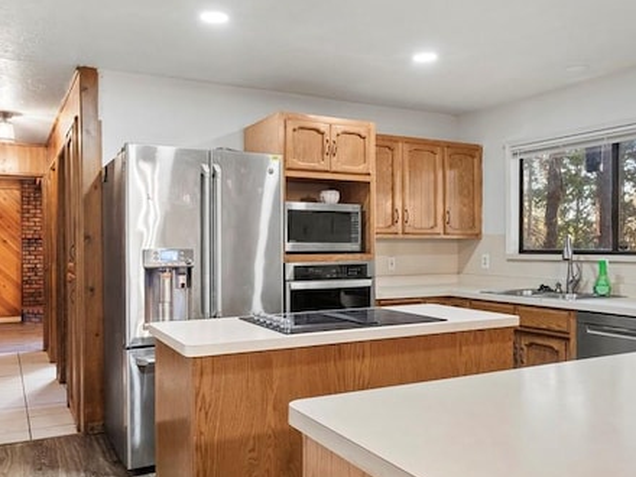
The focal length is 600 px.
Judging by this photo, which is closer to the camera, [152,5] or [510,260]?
[152,5]

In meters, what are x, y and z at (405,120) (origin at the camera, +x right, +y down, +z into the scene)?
(0.73, -0.98, 4.98)

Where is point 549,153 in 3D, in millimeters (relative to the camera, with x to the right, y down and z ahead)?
(1772, -645, 4504)

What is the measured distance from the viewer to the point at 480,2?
2.75 m

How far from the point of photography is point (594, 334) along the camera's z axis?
3343 millimetres

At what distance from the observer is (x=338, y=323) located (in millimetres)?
2452

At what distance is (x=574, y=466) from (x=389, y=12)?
2494 millimetres

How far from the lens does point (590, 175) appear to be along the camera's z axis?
422 cm

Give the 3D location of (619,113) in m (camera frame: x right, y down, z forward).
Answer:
(1.98, -0.82, 3.87)

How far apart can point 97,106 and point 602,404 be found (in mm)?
3525

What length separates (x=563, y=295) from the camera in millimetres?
3990

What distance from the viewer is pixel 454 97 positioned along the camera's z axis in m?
4.57

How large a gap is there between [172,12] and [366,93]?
1.88 meters

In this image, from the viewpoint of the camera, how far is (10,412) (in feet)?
14.4

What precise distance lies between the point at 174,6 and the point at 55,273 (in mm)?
3778

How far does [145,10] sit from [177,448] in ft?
6.56

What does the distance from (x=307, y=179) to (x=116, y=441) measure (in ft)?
6.68

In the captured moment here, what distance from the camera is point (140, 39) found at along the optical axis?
3280 mm

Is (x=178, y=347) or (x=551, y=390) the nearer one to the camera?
(x=551, y=390)

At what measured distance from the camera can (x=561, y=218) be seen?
4.43 metres

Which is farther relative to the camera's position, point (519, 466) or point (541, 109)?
point (541, 109)

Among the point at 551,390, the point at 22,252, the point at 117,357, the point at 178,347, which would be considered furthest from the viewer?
the point at 22,252

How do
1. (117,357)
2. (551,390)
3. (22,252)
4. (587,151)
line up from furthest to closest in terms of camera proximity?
1. (22,252)
2. (587,151)
3. (117,357)
4. (551,390)
